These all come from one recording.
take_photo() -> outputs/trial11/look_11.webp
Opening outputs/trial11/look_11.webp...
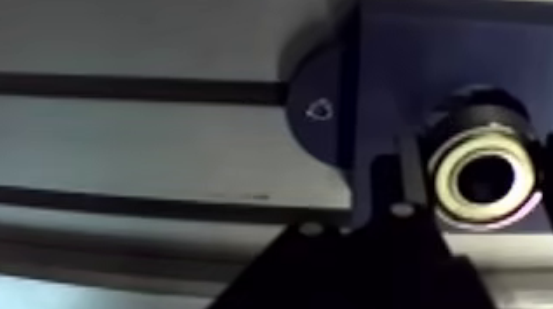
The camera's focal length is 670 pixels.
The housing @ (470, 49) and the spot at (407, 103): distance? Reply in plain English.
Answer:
The direct distance between the housing @ (470, 49) and the spot at (407, 103) works out to 2.5 cm.
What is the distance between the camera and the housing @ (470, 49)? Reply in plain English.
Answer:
The camera is separated from the housing @ (470, 49) by 18.5 cm.
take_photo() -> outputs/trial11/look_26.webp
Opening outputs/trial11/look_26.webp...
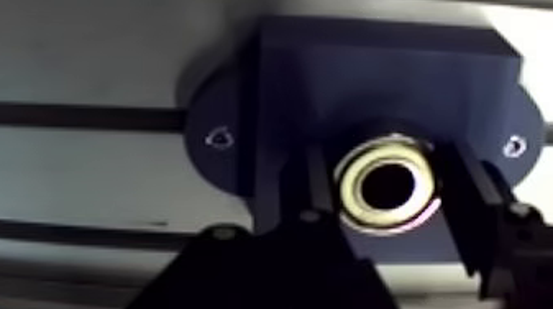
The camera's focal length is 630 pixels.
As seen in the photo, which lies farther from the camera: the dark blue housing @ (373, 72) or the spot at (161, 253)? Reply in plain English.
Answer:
In terms of distance to the camera, between the dark blue housing @ (373, 72) and the spot at (161, 253) the larger belongs to the spot at (161, 253).
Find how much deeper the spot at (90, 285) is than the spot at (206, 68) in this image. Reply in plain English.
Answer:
The depth of the spot at (90, 285) minus the depth of the spot at (206, 68) comes out to 4.5 cm.
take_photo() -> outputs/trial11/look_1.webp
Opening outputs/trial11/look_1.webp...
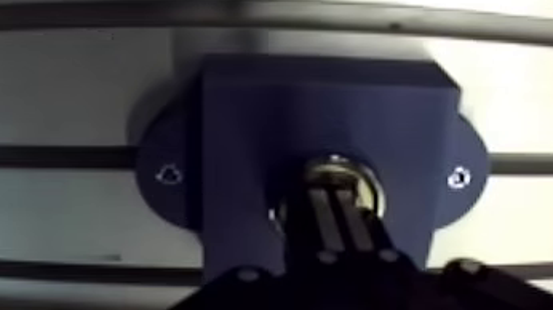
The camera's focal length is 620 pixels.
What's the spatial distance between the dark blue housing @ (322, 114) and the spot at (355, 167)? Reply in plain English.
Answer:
The distance separating the dark blue housing @ (322, 114) and the spot at (355, 167) is roughly 1.8 cm.
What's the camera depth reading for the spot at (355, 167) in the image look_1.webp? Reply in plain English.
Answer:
The spot at (355, 167) in the image look_1.webp has a depth from the camera of 17.7 cm.
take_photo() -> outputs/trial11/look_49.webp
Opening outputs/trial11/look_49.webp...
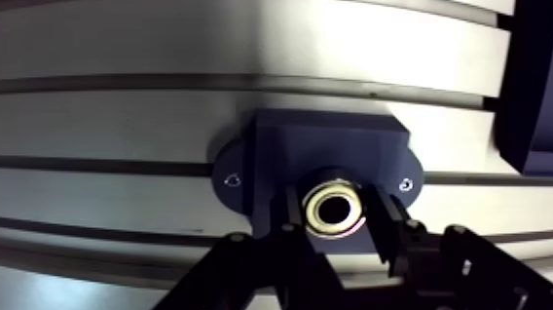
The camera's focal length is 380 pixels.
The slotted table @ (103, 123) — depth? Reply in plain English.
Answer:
The distance between the lens and the slotted table @ (103, 123) is 18.9 cm.
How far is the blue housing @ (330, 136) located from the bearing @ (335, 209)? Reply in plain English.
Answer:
The direct distance between the blue housing @ (330, 136) and the bearing @ (335, 209) works out to 3.7 cm.
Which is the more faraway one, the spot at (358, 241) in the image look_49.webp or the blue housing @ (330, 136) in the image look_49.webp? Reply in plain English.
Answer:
Checking the spot at (358, 241) in the image look_49.webp against the blue housing @ (330, 136) in the image look_49.webp, the farther from the camera turns out to be the spot at (358, 241) in the image look_49.webp.
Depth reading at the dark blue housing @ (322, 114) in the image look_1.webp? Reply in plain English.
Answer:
Along the camera's viewing axis, the dark blue housing @ (322, 114) in the image look_1.webp is 17.4 cm out.
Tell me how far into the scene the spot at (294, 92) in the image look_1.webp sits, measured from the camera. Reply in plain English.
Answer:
From where the picture was taken, the spot at (294, 92) in the image look_1.webp is about 17.0 cm away.
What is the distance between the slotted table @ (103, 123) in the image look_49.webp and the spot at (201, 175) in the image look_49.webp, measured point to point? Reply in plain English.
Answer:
The real-world distance between the slotted table @ (103, 123) in the image look_49.webp and the spot at (201, 175) in the image look_49.webp is approximately 6.3 cm.
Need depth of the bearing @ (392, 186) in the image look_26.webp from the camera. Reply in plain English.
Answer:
The distance from the camera to the bearing @ (392, 186) in the image look_26.webp is 18.4 cm.
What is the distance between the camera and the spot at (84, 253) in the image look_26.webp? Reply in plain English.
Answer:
Judging by eye, the spot at (84, 253) in the image look_26.webp is 23.2 cm from the camera.
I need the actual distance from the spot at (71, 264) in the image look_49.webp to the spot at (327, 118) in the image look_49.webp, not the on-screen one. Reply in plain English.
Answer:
The Euclidean distance from the spot at (71, 264) in the image look_49.webp to the spot at (327, 118) in the image look_49.webp measures 19.8 cm.
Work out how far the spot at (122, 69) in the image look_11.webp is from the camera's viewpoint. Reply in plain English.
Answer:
In camera coordinates, the spot at (122, 69) in the image look_11.webp has a depth of 22.6 cm.
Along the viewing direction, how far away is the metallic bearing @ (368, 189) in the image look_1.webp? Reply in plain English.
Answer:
The metallic bearing @ (368, 189) in the image look_1.webp lies at roughly 17.8 cm from the camera.
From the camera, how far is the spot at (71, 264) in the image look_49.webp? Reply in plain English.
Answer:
Measured from the camera, the spot at (71, 264) in the image look_49.webp is 22.5 cm away.
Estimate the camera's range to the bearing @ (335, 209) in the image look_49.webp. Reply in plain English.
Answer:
The camera is separated from the bearing @ (335, 209) in the image look_49.webp by 18.2 cm.
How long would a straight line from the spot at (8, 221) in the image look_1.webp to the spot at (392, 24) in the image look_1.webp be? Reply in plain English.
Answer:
The estimated distance from the spot at (392, 24) in the image look_1.webp to the spot at (8, 221) in the image look_1.webp is 15.2 cm.
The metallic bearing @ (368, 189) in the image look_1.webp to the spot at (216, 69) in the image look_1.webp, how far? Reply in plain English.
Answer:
Straight-line distance, the metallic bearing @ (368, 189) in the image look_1.webp to the spot at (216, 69) in the image look_1.webp: 5.6 cm.
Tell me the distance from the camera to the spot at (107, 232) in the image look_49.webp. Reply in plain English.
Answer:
The camera is separated from the spot at (107, 232) in the image look_49.webp by 22.5 cm.
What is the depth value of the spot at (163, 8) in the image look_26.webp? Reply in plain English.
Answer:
From the lens, the spot at (163, 8) in the image look_26.webp is about 18.3 cm away.
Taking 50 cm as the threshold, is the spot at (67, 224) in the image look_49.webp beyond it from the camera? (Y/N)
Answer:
N
